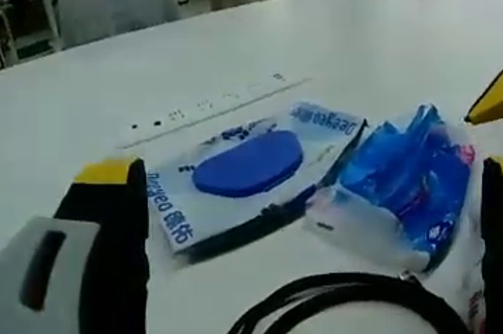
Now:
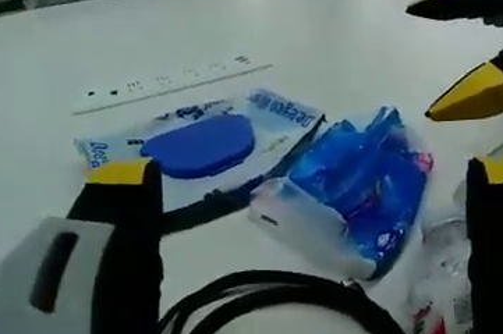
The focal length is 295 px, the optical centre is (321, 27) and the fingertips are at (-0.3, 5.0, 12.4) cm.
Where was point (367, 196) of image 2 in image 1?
[415, 194]
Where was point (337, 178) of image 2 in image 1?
[386, 180]
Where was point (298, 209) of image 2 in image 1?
[353, 213]
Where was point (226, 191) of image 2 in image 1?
[281, 204]
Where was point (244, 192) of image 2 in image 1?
[299, 203]
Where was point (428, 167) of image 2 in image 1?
[470, 159]
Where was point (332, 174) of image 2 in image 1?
[381, 176]
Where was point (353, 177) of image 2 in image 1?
[400, 177]
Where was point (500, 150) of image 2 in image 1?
out of view
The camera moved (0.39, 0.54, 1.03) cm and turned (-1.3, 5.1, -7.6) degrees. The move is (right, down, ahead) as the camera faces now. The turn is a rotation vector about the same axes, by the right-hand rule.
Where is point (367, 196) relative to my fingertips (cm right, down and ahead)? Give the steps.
Same point in image 1: (415, 194)
Lens distortion: too large to triangulate
Depth ≈ 15.8 cm
Right of the camera ≈ 2.8 cm
Down from the camera ≈ 10.4 cm
Offset = (right, down, depth) − fingertips = (2.8, 10.4, 15.8) − (-0.3, 5.0, 12.4) = (3.1, 5.4, 3.4) cm
Would closing now pinch that exact spot? no
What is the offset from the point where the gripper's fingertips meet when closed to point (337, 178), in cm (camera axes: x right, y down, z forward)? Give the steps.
Same point in image 1: (386, 180)
Lens distortion: too large to triangulate
Depth ≈ 15.9 cm
Right of the camera ≈ 1.0 cm
Down from the camera ≈ 9.1 cm
Offset = (right, down, depth) − fingertips = (1.0, 9.1, 15.9) − (-0.3, 5.0, 12.4) = (1.3, 4.1, 3.5) cm
Would closing now pinch that exact spot? no
